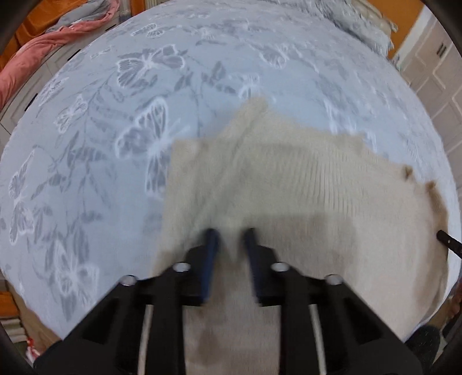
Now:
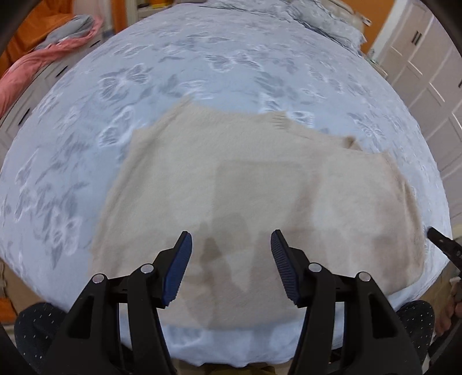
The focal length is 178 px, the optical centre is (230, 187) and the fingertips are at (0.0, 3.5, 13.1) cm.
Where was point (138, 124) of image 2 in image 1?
[176, 127]
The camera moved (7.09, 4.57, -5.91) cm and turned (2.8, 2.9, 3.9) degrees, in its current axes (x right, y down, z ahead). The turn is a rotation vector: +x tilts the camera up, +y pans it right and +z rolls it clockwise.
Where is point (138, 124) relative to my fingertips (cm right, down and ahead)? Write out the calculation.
Same point in image 1: (176, 127)
Lens distortion: too large to triangulate
Depth by eye: about 23.1 cm
Right of the camera: about -13.8 cm
Down from the camera: about -9.6 cm
From the fingertips = (right, down, depth) - fingertips = (-13.8, -9.6, 23.1) - (0.0, 3.5, 13.1) = (-13.8, -13.1, 10.0) cm
Between the fingers? no
